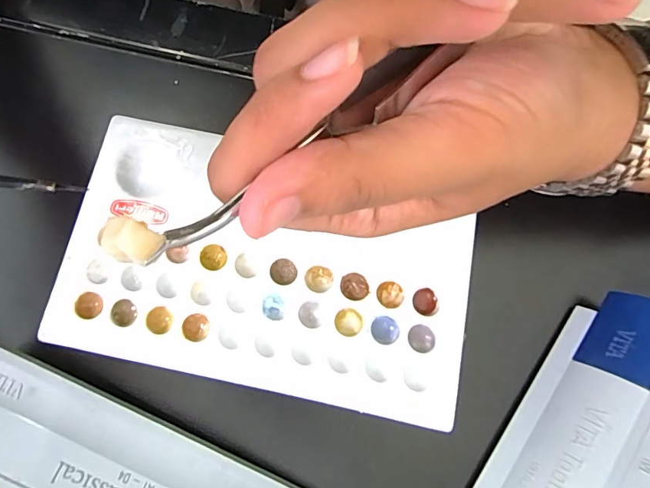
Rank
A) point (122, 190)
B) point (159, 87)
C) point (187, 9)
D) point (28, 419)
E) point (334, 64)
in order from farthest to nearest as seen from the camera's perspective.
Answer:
1. point (159, 87)
2. point (187, 9)
3. point (122, 190)
4. point (28, 419)
5. point (334, 64)

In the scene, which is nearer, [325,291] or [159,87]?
[325,291]

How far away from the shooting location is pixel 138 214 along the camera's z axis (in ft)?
0.535

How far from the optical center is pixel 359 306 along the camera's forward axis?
167mm

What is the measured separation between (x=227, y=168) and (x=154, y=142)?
0.093 m

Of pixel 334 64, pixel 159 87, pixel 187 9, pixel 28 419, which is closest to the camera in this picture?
pixel 334 64

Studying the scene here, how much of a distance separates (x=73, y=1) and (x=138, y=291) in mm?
144

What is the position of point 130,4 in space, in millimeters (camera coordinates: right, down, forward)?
(-92, -113, 190)

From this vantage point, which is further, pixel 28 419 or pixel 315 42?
pixel 28 419

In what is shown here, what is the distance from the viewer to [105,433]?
144mm

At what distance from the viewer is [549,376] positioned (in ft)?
0.570

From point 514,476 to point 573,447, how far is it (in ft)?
0.070

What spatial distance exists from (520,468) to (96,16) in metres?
0.252

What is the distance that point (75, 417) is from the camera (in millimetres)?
142

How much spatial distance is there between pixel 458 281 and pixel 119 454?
0.135 metres

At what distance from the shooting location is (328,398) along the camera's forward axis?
159 mm

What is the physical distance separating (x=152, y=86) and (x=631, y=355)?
265mm

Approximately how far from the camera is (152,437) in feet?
0.483

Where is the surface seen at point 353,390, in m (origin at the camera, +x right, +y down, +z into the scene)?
(0.009, 0.052, 0.161)

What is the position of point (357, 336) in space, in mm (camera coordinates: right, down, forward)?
(11, 34, 165)

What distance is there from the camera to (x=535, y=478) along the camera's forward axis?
15.6cm

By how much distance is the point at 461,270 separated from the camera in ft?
0.571

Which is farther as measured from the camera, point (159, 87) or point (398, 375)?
point (159, 87)
